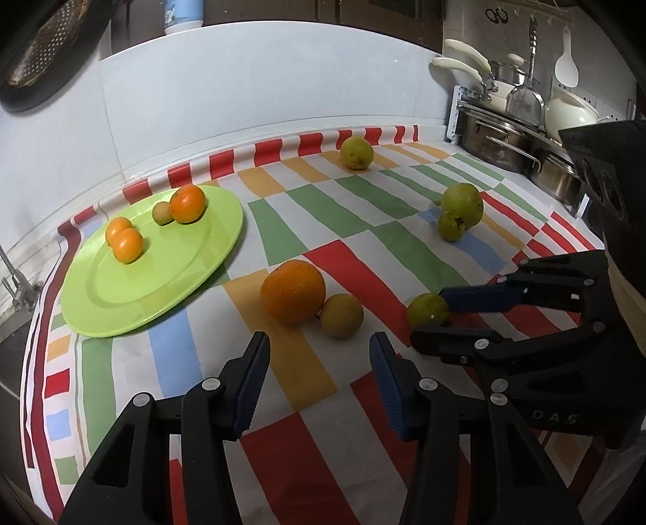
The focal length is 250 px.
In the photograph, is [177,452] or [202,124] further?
[202,124]

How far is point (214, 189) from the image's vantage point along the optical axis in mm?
260

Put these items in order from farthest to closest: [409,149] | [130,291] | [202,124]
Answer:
[409,149] → [202,124] → [130,291]

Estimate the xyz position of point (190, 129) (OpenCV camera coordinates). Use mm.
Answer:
(-190, -212, 282)

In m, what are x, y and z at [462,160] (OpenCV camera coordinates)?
(0.276, -0.221, 0.388)

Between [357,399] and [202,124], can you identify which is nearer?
[357,399]

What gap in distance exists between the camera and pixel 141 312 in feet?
0.47

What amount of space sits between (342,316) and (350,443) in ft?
0.23

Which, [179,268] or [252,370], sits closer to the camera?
[252,370]

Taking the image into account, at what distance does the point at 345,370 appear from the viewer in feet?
0.44

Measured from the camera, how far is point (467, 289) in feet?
0.46

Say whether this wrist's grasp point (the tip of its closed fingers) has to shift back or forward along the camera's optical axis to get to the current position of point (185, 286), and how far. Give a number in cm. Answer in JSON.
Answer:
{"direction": "forward", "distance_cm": 3.0}

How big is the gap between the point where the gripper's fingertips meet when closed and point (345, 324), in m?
0.02

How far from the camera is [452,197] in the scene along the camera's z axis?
0.722 ft

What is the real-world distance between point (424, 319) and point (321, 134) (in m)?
0.35

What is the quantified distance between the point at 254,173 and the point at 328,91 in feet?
0.67

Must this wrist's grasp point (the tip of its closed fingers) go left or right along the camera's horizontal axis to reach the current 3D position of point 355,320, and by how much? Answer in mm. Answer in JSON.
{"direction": "right", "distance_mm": 21}

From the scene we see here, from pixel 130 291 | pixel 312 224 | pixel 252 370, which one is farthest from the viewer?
pixel 312 224

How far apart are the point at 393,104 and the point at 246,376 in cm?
55.3

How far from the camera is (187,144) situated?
0.29m

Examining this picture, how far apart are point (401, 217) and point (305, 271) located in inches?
6.01

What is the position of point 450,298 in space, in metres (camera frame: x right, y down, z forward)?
(0.088, 0.016, 0.151)

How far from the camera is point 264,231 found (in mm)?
229

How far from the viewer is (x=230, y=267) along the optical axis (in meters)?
0.20

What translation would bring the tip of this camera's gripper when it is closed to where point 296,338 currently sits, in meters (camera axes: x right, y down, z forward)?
(-0.015, 0.005, 0.020)

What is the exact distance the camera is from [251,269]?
0.19 metres

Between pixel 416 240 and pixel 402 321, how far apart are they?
0.10 meters
